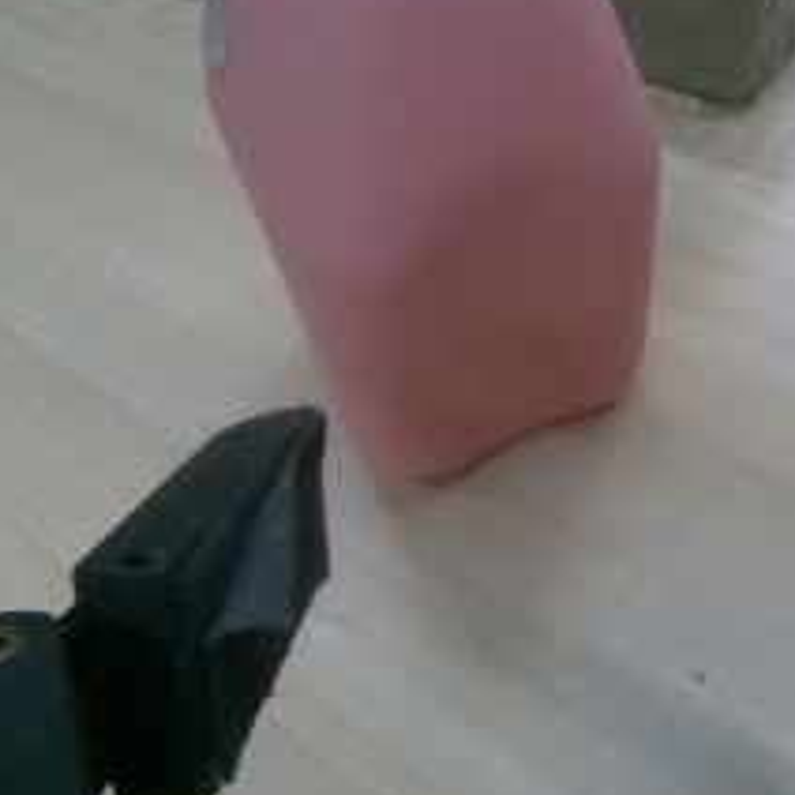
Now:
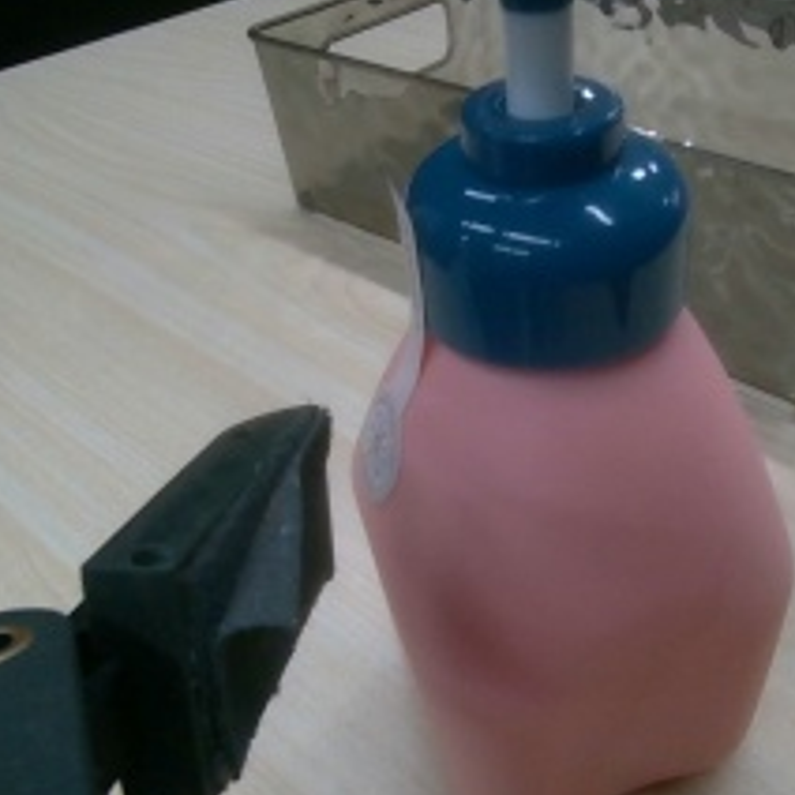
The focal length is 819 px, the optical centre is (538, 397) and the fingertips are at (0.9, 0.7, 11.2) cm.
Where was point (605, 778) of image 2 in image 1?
[499, 400]
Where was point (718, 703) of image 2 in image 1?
[600, 313]
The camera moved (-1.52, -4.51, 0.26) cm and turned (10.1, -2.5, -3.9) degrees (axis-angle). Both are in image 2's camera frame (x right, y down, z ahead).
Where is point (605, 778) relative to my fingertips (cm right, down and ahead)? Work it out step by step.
Match in image 1: (499, 400)
Lens distortion: small
With the camera's turn undone = (499, 400) rotated by (-10.1, 2.5, 3.9) degrees = (529, 544)
Shift in y = 544 - 778 = -234 px
Pixels from centre = 544 - 397 = 147 px
Depth = (focal length · move down - pixels from centre · move ahead) / shift = (819 · (-4.51) - 147 · 0.26) / (-234) = (-3693.69 - 38.22) / (-234) = -3731.91 / (-234) = 15.9 cm
Right of the camera = (x - centre x) · depth / focal length = (605 - 538) · 15.9 / 819 = 1.3 cm
Down from the camera = (y - centre y) · depth / focal length = (778 - 397) · 15.9 / 819 = 7.4 cm
From the fingertips = (right, down, depth) - fingertips = (1.3, 7.4, 15.9) - (0.9, 0.7, 11.2) = (0.4, 6.7, 4.7) cm
If I closed now, would that point be between the fingertips? no
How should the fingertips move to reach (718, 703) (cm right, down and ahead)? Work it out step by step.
Match in image 1: (600, 313)
Lens distortion: small
With the camera's turn undone = (600, 313) rotated by (-10.1, 2.5, 3.9) degrees = (637, 463)
Shift in y = 463 - 703 = -240 px
Pixels from centre = 463 - 397 = 66 px
Depth = (focal length · move down - pixels from centre · move ahead) / shift = (819 · (-4.51) - 66 · 0.26) / (-240) = (-3693.69 - 17.16) / (-240) = -3710.85 / (-240) = 15.5 cm
Right of the camera = (x - centre x) · depth / focal length = (718 - 538) · 15.5 / 819 = 3.4 cm
Down from the camera = (y - centre y) · depth / focal length = (703 - 397) · 15.5 / 819 = 5.8 cm
From the fingertips = (right, down, depth) - fingertips = (3.4, 5.8, 15.5) - (0.9, 0.7, 11.2) = (2.5, 5.1, 4.3) cm
If I closed now, would that point be between the fingertips? no
